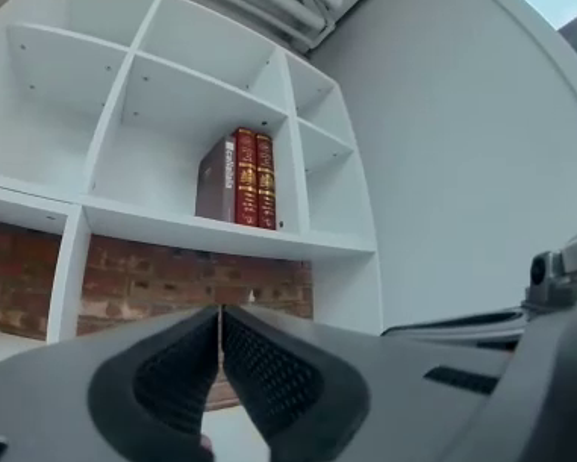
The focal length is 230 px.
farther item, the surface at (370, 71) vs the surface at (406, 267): The surface at (370, 71)
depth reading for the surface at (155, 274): 52.5 centimetres
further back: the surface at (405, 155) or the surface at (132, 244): The surface at (405, 155)
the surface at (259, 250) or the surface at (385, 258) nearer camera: The surface at (259, 250)
